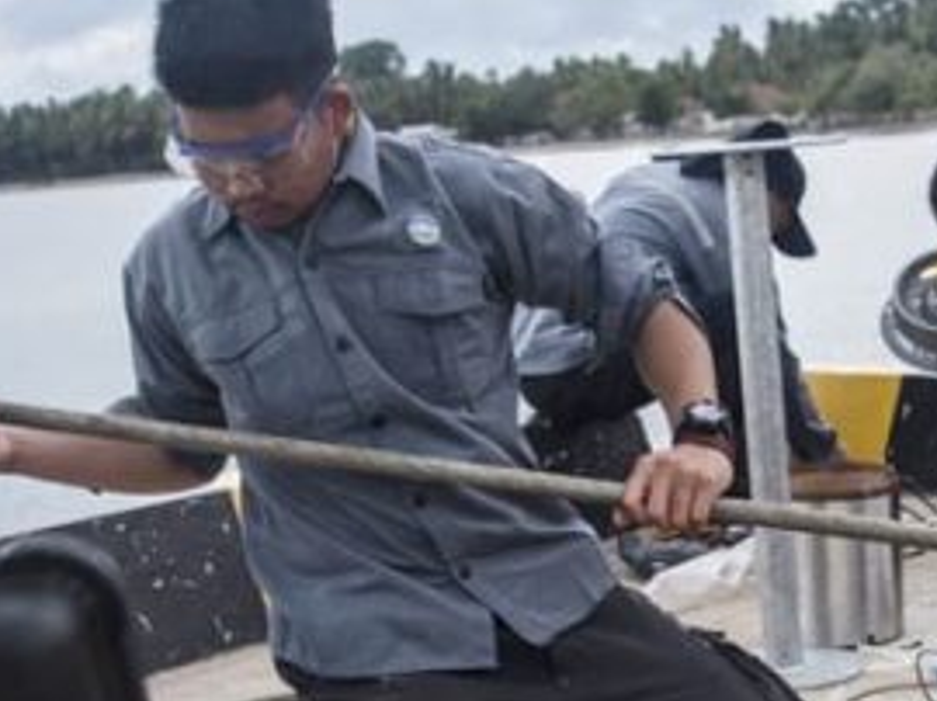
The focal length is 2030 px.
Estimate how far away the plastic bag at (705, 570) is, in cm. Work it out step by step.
Edges: (640, 589), (757, 547)
Actual size ≈ 34.8 cm
Apparent size = sqrt((757 - 640)^2 + (589 - 547)^2) = 124 px
Distance from the camera = focal length * actual size / apparent size = 2030 * 34.8 / 124 = 569.7 cm
